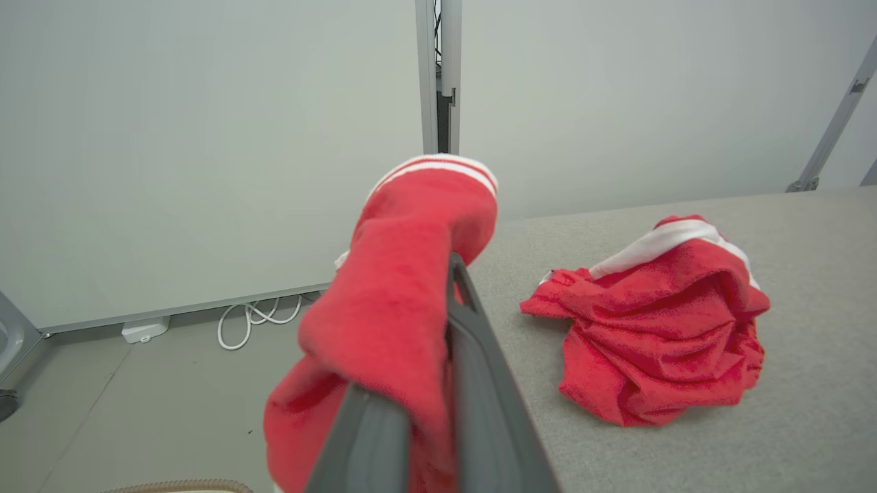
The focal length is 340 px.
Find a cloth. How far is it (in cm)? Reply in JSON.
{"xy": [662, 307], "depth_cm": 23.7}
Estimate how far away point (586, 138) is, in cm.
73.9
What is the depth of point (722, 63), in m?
0.697
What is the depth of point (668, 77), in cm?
69.2
